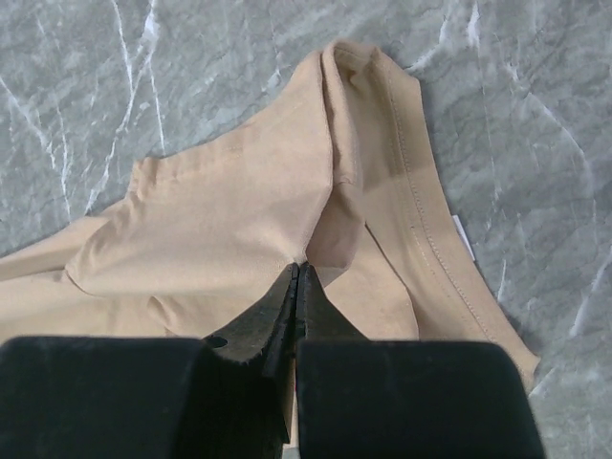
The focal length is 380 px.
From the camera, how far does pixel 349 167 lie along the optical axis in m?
0.204

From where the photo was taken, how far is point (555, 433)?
0.229 metres

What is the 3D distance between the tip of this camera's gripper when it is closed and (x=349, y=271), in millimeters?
101

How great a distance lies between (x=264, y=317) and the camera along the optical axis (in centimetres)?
9.2

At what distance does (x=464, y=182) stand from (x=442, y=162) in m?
0.017

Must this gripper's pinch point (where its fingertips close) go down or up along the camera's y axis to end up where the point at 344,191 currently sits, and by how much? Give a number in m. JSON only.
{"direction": "up", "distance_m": 0.038}

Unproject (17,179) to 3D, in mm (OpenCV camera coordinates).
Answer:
(-265, -43, 333)

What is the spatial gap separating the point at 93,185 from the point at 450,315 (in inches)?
11.45

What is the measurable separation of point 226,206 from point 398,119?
12.5 centimetres

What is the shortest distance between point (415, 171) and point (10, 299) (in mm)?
363

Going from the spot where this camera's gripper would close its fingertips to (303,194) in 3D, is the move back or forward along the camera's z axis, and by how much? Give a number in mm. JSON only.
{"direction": "forward", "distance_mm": 66}

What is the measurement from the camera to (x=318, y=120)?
0.211 meters

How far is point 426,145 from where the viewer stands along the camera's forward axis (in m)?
0.222

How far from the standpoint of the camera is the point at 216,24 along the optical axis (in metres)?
0.253

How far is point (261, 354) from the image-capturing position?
66 millimetres

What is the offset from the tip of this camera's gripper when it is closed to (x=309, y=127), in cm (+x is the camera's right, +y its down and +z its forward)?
(0.3, -7.6, 6.7)

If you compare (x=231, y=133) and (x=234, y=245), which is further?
(x=231, y=133)

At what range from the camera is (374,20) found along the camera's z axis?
222mm

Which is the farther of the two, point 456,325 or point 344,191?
point 456,325

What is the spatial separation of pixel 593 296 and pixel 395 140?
0.472ft

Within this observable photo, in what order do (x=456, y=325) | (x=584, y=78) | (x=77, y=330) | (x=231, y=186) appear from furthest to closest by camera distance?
(x=77, y=330)
(x=231, y=186)
(x=456, y=325)
(x=584, y=78)

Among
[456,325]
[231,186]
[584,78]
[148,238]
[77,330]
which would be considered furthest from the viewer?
[77,330]

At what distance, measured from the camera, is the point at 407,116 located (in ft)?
0.724

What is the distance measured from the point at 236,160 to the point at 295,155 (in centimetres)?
5.4

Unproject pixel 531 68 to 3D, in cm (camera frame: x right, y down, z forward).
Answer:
(11.8, -8.6, 20.2)

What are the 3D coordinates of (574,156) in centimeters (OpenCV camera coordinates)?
(14.2, -3.9, 20.3)
